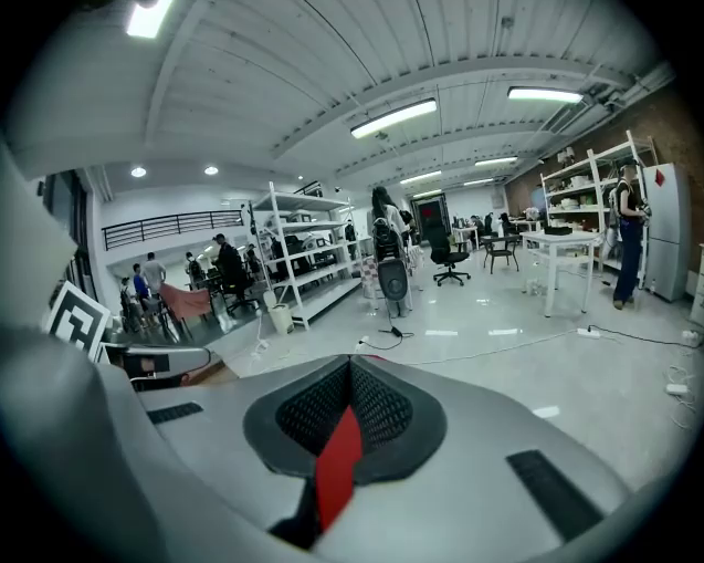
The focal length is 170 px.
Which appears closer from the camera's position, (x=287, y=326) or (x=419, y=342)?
(x=419, y=342)

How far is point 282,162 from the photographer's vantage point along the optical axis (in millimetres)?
2450

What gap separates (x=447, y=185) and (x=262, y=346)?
233.74 inches

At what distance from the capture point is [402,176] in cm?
427.1

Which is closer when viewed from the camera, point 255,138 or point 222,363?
point 222,363

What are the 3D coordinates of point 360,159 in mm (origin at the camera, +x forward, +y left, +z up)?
(3215, -191, 2711)

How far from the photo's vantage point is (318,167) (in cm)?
316.9

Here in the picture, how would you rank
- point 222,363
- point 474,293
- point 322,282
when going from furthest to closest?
point 322,282 > point 474,293 > point 222,363

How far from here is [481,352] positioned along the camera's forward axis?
1030mm

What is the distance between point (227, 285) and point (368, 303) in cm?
250.0

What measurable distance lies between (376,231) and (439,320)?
114.4cm

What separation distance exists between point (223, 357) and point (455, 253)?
3614 mm

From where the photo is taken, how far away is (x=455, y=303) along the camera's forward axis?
1853 mm

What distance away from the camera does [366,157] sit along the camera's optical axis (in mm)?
3166

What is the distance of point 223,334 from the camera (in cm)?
167.6

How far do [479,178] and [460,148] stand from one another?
157.7 centimetres

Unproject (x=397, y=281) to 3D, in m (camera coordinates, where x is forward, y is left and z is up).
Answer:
(1.694, -0.472, -0.001)

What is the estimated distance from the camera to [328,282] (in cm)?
356.9

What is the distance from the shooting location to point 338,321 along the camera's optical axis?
7.051 ft

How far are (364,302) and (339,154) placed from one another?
9.554 feet

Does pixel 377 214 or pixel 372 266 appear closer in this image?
pixel 377 214

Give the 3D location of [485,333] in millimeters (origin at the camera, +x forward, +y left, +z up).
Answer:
(1197, -1177, -461)

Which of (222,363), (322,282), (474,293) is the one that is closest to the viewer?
(222,363)
